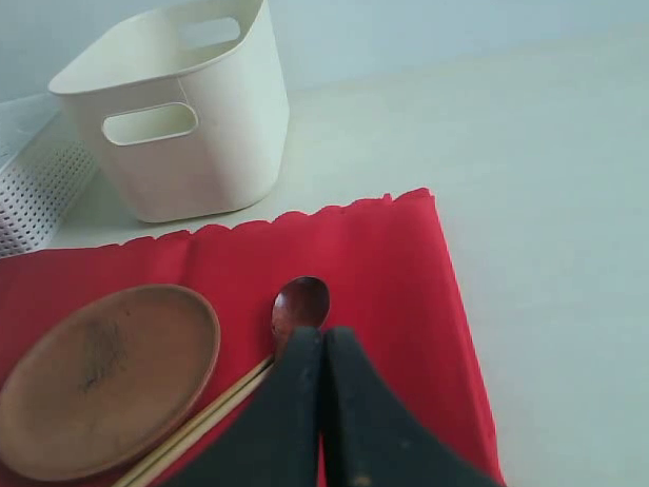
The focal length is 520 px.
Point (284, 139) appears at a camera distance of 23 in.
Comparing point (34, 375) with point (525, 393), the nearer to the camera is point (525, 393).
Of the two, point (122, 255) and point (101, 13), the one nearest the camera is point (122, 255).
Point (168, 433) lies at roughly 12 in from the camera.
Taking depth into account, point (34, 375) and point (525, 393) are 12 in apart.
The camera's distance to point (538, 474) comes out to 10 in.
